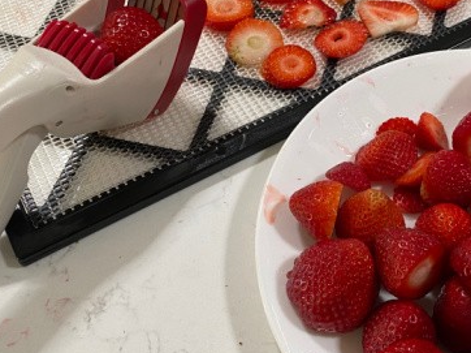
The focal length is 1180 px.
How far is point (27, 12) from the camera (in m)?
0.756
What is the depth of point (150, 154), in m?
0.688
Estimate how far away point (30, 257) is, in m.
0.642
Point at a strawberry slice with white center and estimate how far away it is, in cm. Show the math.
Pixel: (387, 16)
Edges: (357, 12), (418, 17)
Size in pixels = √((418 - 357)² + (17 - 12)²) = 61 px
True size ≈ 4.0 cm
Depth = focal length × true size / size in pixels = 1180 × 4.0 / 61 = 77.4 cm
